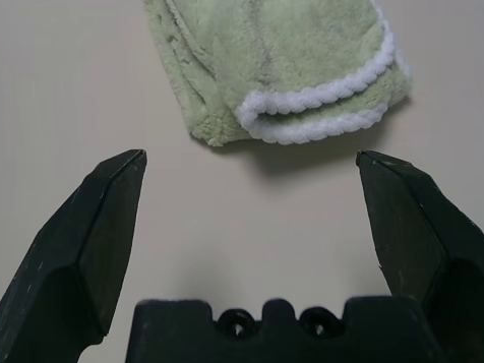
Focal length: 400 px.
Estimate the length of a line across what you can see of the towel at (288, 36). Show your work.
Physical size ≈ 13.8 cm
Opposite edges: (159, 55), (386, 22)
Size in the image = √((386 − 159)² + (55 − 22)²) = 229 px
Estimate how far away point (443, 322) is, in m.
0.081
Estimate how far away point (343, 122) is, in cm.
19.9
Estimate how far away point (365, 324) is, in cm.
6.2
